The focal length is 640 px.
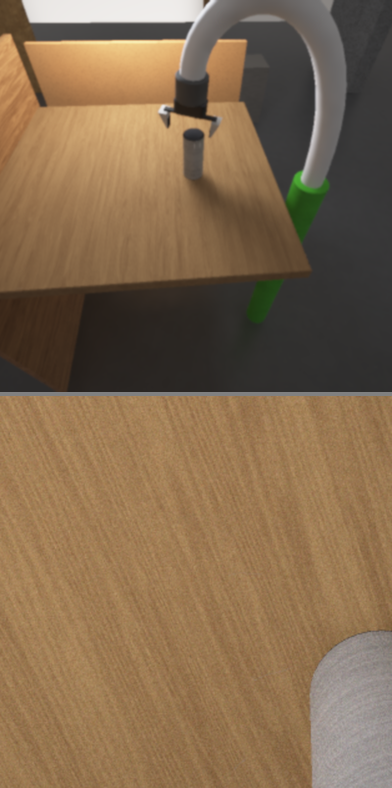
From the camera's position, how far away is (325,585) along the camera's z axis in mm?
236

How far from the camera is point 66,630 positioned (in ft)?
0.84

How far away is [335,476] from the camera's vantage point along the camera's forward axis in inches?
8.76

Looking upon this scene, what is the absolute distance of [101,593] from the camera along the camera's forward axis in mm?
250

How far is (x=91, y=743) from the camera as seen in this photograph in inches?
10.75
